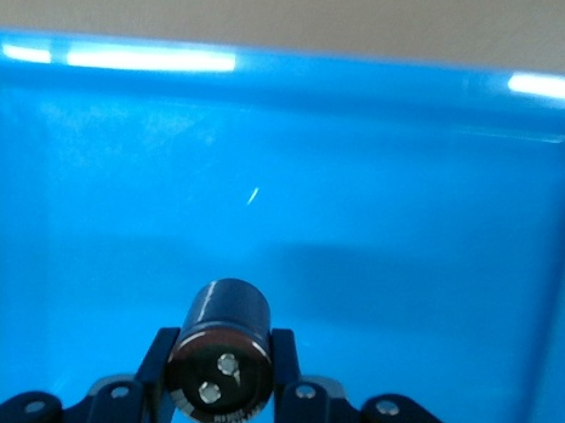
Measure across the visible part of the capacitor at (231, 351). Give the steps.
True size ≈ 2.8 cm
Edge pixels: (170, 355), (270, 350)
Apparent size = √((270 − 170)² + (355 − 350)²) = 100 px
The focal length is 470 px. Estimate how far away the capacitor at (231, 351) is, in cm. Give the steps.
Depth = focal length × true size ÷ apparent size = 470 × 2.8 ÷ 100 = 13.2 cm
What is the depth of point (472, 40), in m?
0.202
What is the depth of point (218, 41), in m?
0.213
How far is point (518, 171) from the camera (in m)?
0.212
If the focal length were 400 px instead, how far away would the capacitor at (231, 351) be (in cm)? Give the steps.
Depth = focal length × true size ÷ apparent size = 400 × 2.8 ÷ 100 = 11.2 cm
